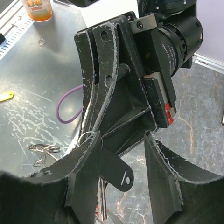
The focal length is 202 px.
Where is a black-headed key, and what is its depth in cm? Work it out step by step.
Position in the image: (117, 171)
Endpoints: (106, 181), (122, 160)
Span in pixels = √((122 − 106)² + (181 − 160)²) = 26 px
Real span ≈ 2.1 cm
Depth = focal length × real span / span in pixels = 202 × 2.1 / 26 = 16.3 cm
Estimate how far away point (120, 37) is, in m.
0.150
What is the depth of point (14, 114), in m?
0.557
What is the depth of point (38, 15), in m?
0.661
